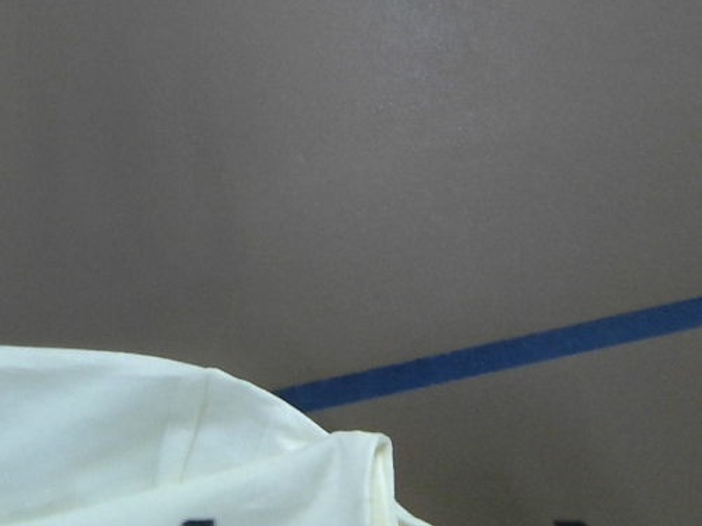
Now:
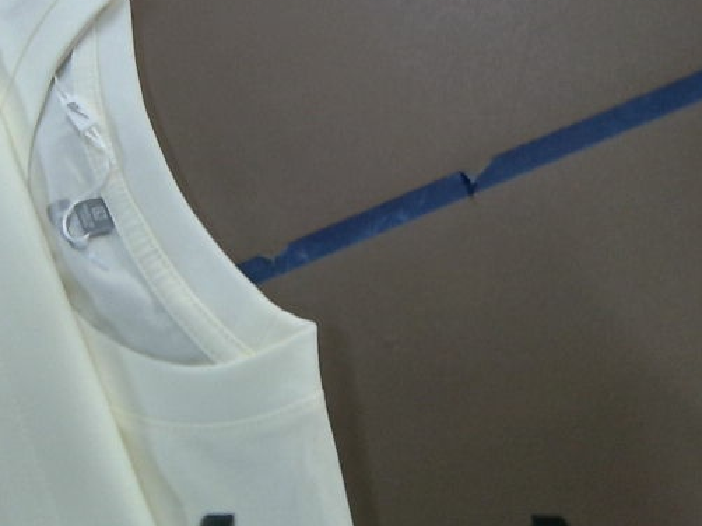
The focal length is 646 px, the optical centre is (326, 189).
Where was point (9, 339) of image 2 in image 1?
out of view
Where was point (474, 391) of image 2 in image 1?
out of view
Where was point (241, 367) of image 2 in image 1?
out of view
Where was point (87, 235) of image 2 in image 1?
out of view
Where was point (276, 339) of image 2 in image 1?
out of view
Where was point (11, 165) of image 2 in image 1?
out of view
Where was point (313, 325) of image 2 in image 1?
out of view
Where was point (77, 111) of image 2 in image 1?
out of view
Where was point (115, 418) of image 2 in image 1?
out of view
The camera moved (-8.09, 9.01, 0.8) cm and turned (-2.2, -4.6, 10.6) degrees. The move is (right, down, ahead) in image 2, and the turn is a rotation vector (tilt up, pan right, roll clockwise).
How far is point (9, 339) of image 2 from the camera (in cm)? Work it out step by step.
Match in image 1: out of view, so can't triangulate
Estimated depth ~ 24.9 cm
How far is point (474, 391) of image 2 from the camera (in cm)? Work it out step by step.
Match in image 1: out of view, so can't triangulate
Estimated depth ~ 21.0 cm
